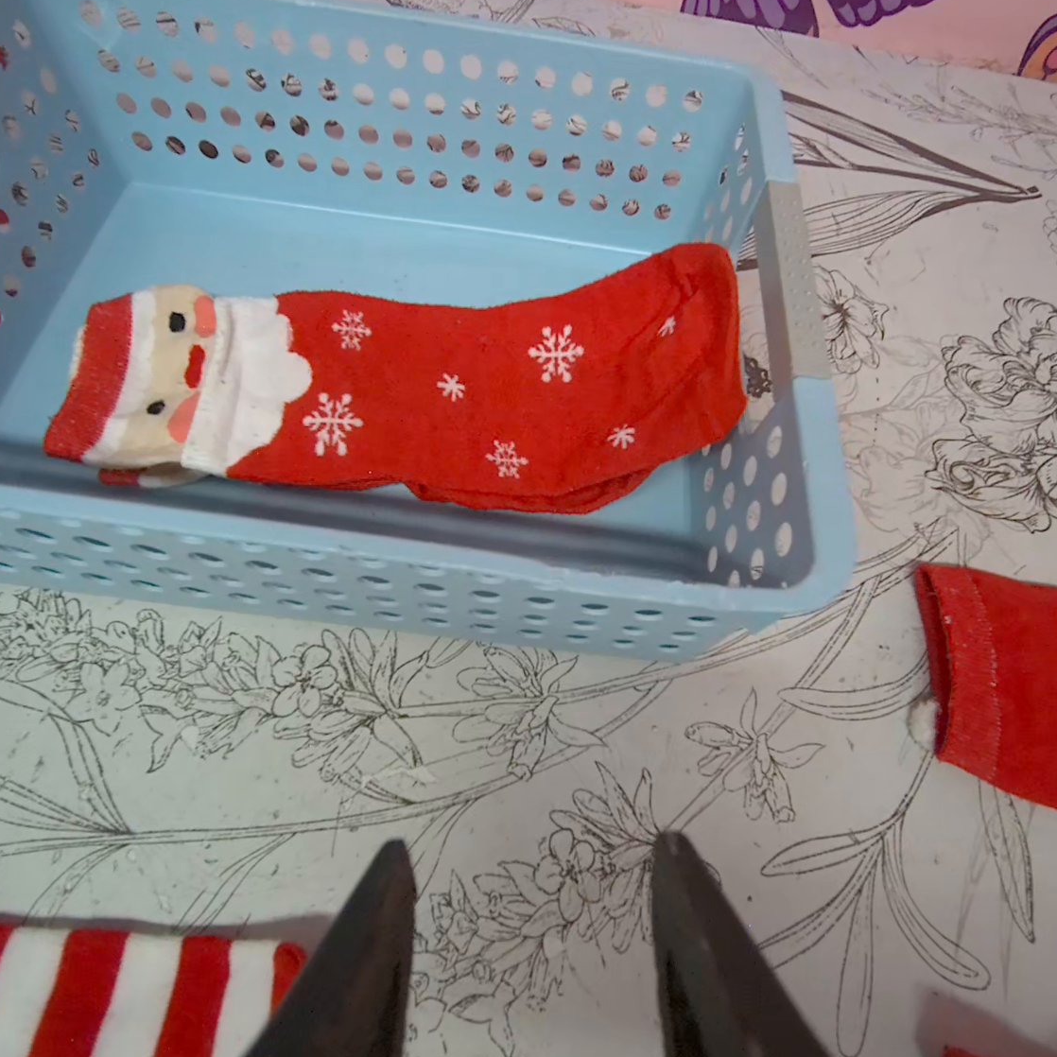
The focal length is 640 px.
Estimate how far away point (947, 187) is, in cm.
36.7
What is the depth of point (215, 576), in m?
0.180
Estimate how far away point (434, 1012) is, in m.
0.175
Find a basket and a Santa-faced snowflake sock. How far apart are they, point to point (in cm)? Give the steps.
Basket: pixel (244, 142), depth: about 28.2 cm
Santa-faced snowflake sock: pixel (522, 407), depth: about 24.2 cm
Difference across the image: about 16.9 cm
Depth difference = 28.2 - 24.2 = 4.0 cm
Distance = sqrt(difference across the image^2 + depth difference^2) = sqrt(16.9^2 + 4.0^2) = 17.4 cm
